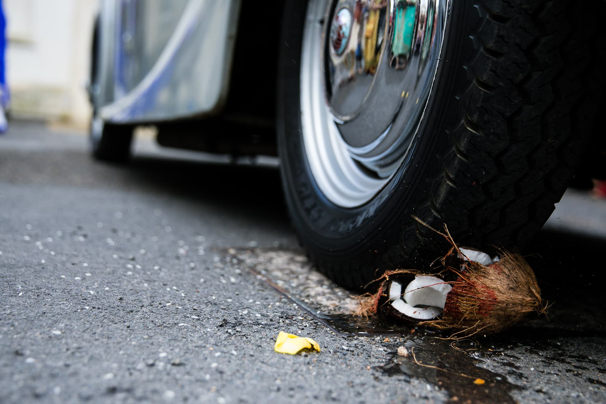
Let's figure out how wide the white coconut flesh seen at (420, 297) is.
roughly 52 mm
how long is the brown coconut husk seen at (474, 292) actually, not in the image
close to 202 mm
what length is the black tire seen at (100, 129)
487 mm end to end.
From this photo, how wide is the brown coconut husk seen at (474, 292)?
About 128 mm across.
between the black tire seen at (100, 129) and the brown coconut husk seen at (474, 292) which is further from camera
The black tire is more distant.
